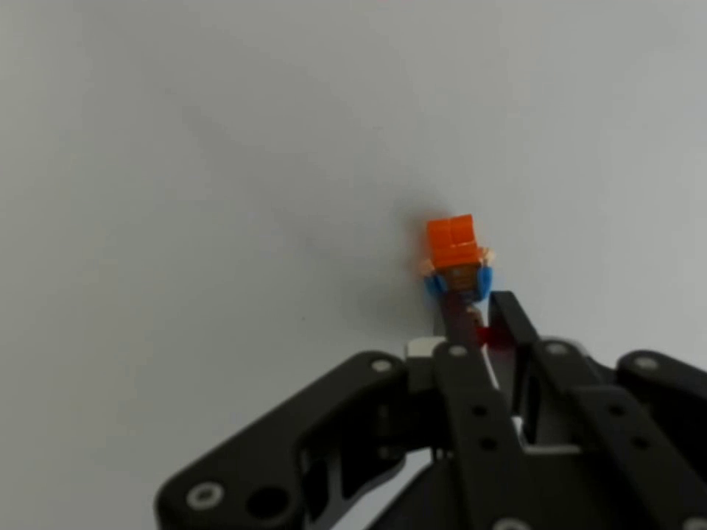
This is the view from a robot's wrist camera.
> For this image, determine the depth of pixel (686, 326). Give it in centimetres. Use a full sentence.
From where the picture was taken, pixel (686, 326) is about 18.4 centimetres away.
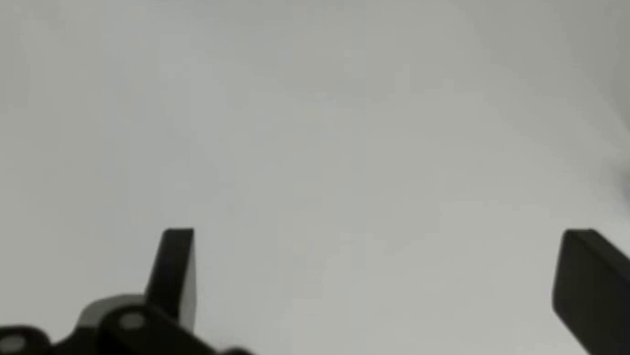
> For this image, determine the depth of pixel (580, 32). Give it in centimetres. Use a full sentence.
From where the picture was taken, pixel (580, 32) is about 41.8 centimetres away.
